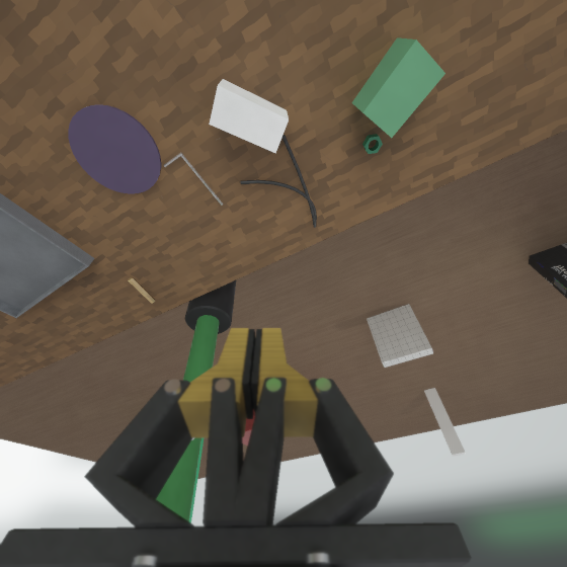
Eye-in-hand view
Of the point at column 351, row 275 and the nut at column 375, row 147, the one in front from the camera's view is the nut at column 375, row 147.
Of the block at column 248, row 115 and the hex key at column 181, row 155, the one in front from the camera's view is the block.
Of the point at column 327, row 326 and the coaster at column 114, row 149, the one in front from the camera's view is the coaster at column 114, row 149.
